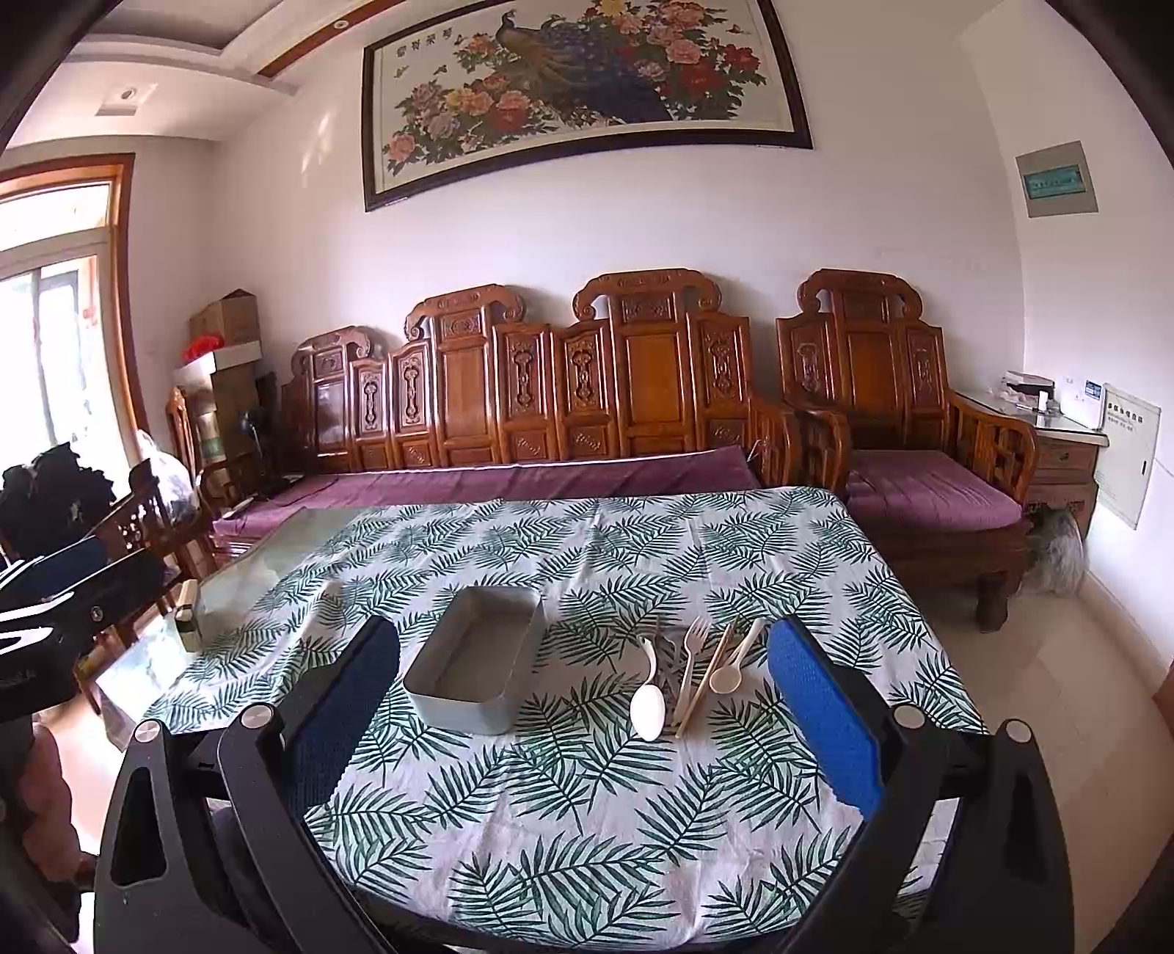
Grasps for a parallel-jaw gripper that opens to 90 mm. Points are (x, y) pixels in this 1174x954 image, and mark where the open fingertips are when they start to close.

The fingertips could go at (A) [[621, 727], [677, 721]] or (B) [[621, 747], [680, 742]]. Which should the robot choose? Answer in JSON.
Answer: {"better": "A", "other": "slips"}

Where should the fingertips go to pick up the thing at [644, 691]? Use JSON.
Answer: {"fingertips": [[626, 727], [671, 710]]}

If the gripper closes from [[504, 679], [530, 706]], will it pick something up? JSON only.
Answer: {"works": true}

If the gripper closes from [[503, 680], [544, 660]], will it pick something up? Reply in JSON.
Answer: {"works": false, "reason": "off_balance"}

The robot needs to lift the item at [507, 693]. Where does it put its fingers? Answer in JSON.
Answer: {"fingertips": [[514, 650], [556, 630]]}

